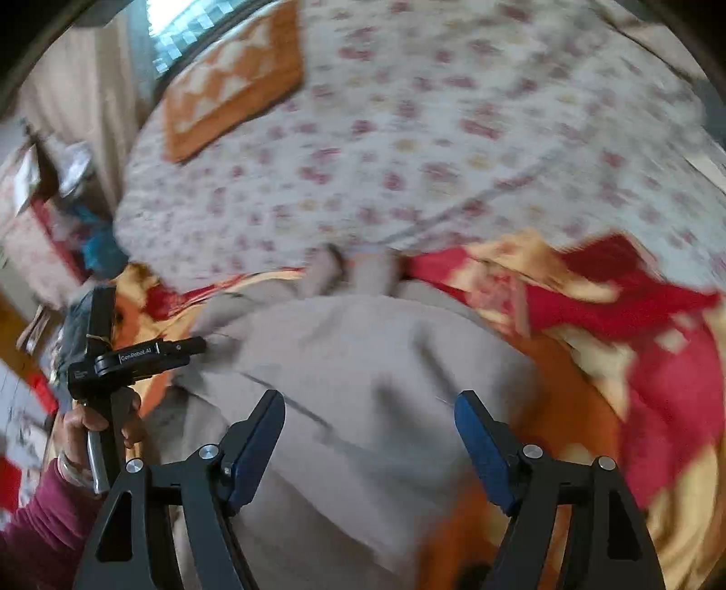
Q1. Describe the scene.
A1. A rumpled greyish-beige garment lies in front of a pile of red, orange and yellow fabric on a floral sheet. Two black gripper fingers show at the bottom, and a hand on the left holds another black device. A curtain and assorted clutter are visible in the background at the upper left.

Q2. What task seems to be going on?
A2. Someone seems to be handling or folding clothes on a bed using hand-held grippers.

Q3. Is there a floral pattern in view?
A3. Yes, on the pale sheet.

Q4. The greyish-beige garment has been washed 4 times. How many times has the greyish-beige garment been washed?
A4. 4 times

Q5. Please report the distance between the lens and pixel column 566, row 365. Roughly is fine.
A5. 20 cm.

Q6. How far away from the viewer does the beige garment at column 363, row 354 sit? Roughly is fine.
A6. 22 cm.

